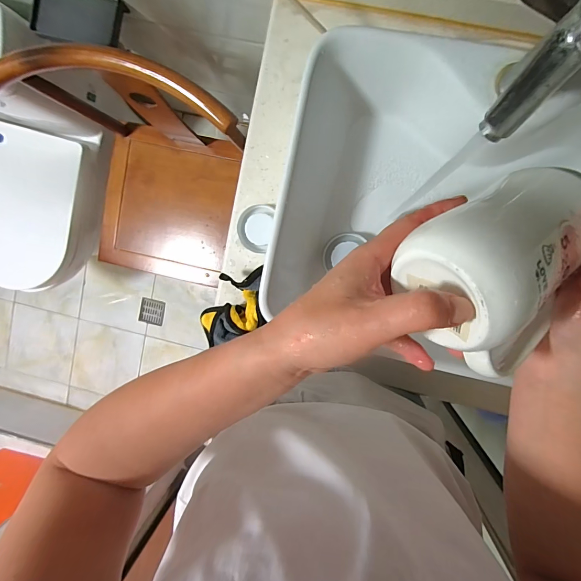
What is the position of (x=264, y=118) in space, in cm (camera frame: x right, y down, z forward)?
(-4.0, -27.0, 51.6)

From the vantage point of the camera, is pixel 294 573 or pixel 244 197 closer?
pixel 294 573

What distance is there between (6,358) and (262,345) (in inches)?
67.61

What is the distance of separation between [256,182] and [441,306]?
44.0cm

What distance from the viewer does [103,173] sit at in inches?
37.97

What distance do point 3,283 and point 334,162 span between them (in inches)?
50.62

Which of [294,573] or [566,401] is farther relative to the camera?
[566,401]

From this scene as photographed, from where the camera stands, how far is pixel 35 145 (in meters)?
1.095

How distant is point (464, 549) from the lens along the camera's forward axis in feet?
0.695

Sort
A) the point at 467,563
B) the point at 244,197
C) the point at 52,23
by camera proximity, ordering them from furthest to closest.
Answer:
the point at 52,23 → the point at 244,197 → the point at 467,563

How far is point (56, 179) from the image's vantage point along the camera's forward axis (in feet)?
3.951

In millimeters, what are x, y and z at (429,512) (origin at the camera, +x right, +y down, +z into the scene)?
(98, 154, 238)

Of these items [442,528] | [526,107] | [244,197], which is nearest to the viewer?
[442,528]

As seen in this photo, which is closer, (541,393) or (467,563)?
(467,563)

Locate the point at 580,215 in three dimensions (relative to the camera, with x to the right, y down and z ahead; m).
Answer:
(0.163, -0.042, 0.180)

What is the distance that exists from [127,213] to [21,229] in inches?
21.16

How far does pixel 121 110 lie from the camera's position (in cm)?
95.7

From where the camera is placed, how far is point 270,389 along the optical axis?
0.719ft

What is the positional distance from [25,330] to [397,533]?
5.586 ft

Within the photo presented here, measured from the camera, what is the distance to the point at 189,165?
0.873m

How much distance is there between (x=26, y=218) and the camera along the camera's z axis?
117.4 centimetres

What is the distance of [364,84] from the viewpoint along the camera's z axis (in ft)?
1.352

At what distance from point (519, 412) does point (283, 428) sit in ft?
0.649
